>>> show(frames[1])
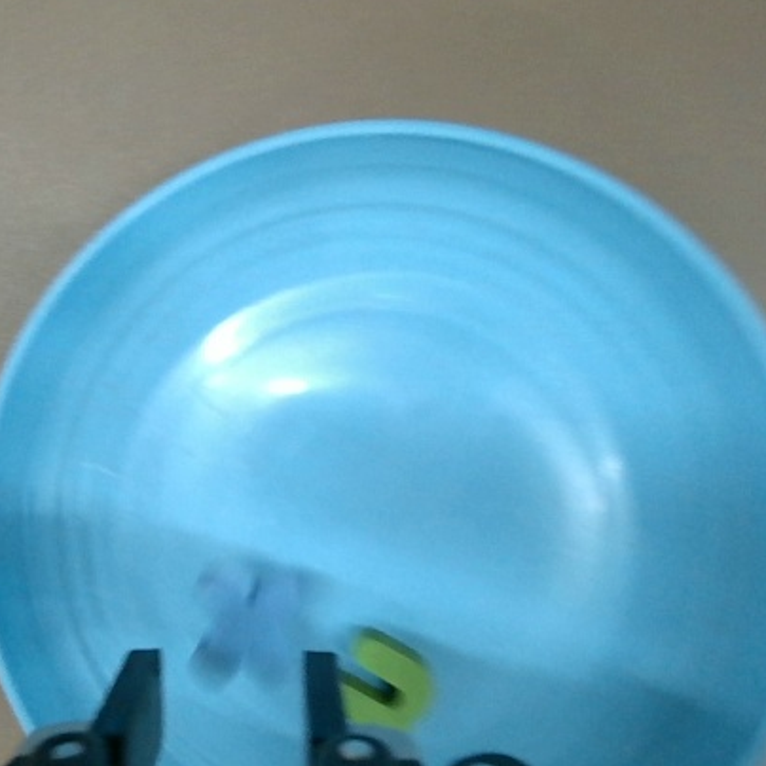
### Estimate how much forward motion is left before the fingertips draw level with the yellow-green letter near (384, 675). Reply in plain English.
About 3 centimeters along the axis.

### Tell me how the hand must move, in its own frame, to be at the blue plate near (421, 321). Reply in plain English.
Shift 5 centimeters right, 9 centimeters up and 3 centimeters forward.

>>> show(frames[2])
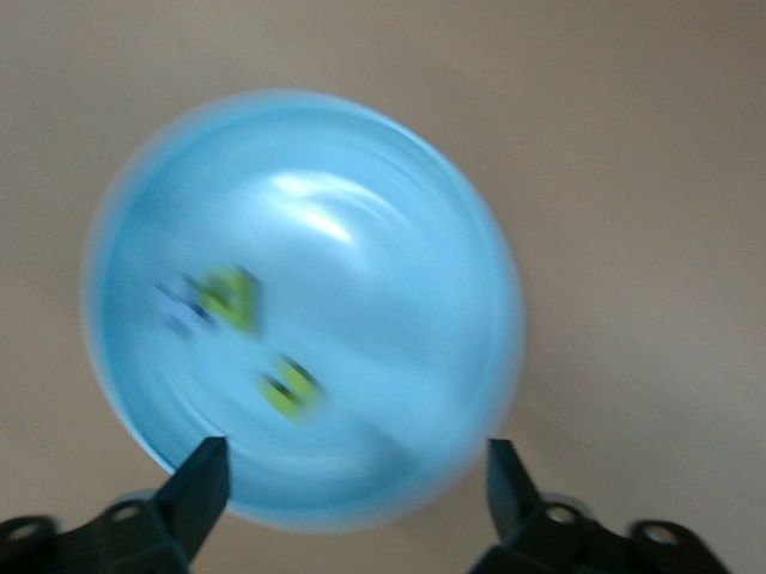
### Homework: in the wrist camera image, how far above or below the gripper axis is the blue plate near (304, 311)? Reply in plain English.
Looks like 5 centimeters up.

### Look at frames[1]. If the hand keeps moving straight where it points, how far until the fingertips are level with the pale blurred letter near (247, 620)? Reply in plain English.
Around 4 centimeters to go.

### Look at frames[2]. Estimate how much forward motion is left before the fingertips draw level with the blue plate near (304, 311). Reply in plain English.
7 centimeters in the pointing direction.

